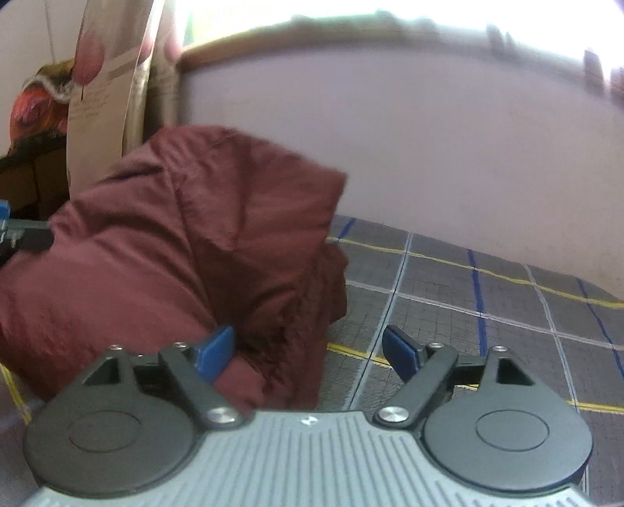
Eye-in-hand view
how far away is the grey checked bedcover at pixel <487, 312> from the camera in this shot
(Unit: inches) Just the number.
10.7

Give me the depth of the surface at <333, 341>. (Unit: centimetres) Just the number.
22.9

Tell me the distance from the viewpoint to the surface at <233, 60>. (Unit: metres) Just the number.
0.481

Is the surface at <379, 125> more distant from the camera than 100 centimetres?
no

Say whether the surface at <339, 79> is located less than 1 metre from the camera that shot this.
yes

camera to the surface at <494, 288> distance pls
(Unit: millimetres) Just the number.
312

